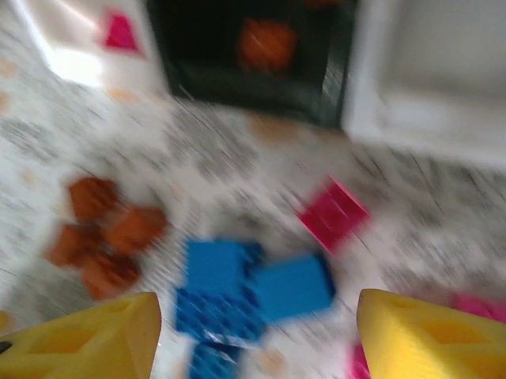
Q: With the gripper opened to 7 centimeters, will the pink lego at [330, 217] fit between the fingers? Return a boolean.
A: true
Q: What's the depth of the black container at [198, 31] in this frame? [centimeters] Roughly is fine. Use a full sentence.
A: The estimated depth of the black container at [198, 31] from the camera is 20 centimeters.
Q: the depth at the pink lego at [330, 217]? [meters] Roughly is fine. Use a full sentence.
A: Along the camera's viewing axis, the pink lego at [330, 217] is 0.17 meters out.
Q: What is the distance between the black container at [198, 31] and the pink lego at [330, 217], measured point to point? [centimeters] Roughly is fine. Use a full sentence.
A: In the real scene, the black container at [198, 31] and the pink lego at [330, 217] are separated by 15 centimeters, point to point.
